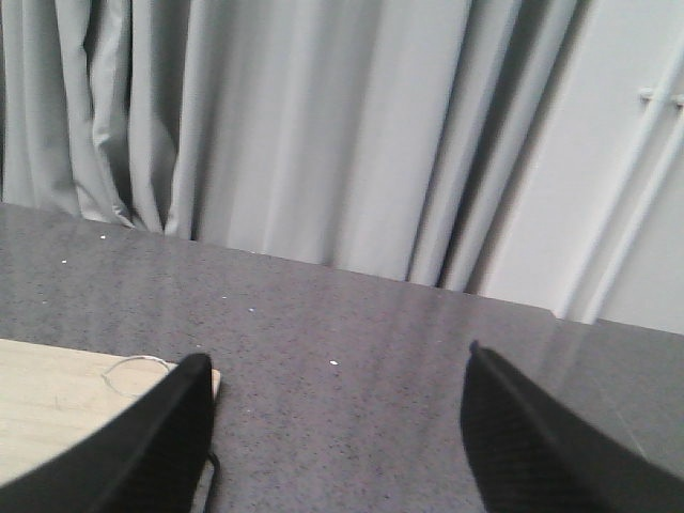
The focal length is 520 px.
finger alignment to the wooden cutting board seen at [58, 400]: 24.1 centimetres left and 21.0 centimetres down
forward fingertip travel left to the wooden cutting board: 27.8 centimetres
